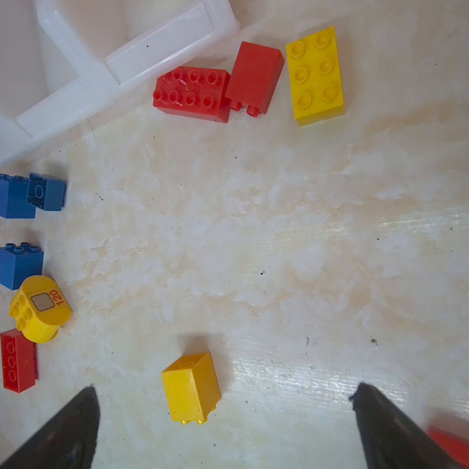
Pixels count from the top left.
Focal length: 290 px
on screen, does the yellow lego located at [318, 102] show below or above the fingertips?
above
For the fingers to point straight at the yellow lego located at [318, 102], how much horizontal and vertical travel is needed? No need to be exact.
right by 0.06m, then up by 0.08m
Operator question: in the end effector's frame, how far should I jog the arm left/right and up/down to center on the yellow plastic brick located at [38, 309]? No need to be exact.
left by 0.20m, then down by 0.11m
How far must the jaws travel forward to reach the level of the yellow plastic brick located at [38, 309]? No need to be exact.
0.18m
